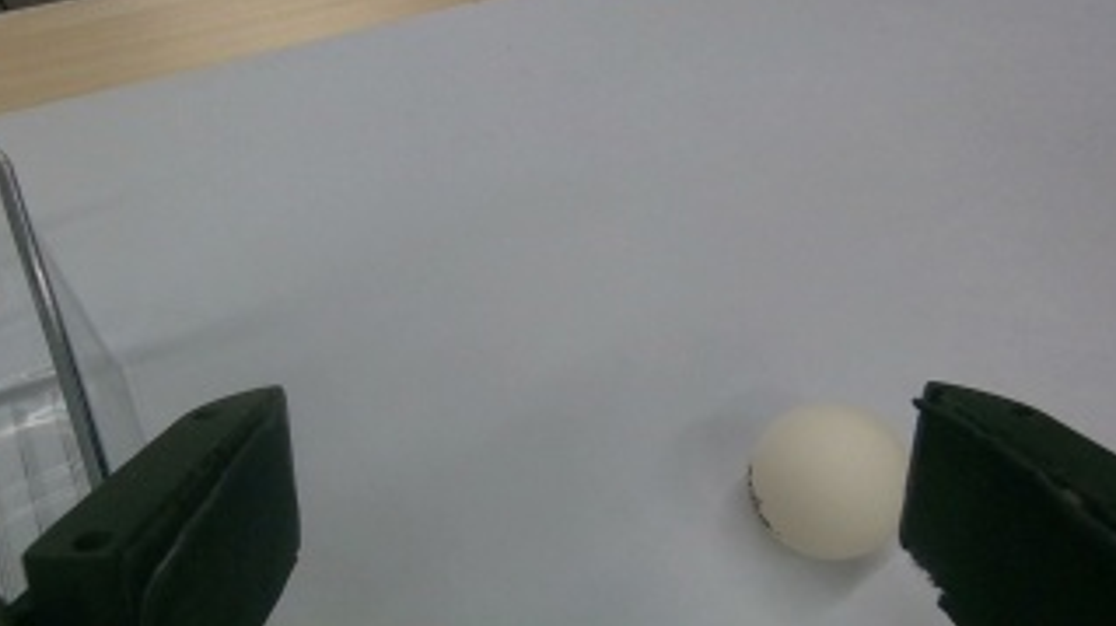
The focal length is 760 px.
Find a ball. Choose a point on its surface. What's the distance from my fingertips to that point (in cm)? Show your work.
Where the fingertips would meet: pixel (590, 428), depth ≈ 11.4 cm
Ball: pixel (830, 480), depth ≈ 17.9 cm
Forward = object depth − fingertip depth = 17.9 − 11.4 = 6.5 cm
Right of the fingertips ≈ 6.3 cm
Down from the fingertips ≈ 1.7 cm
Total distance = √(forward² + right² + down²) = √(6.5² + 6.3² + 1.7²) = 9.2 cm
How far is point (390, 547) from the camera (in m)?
0.195
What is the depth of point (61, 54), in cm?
31.9
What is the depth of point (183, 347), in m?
0.222
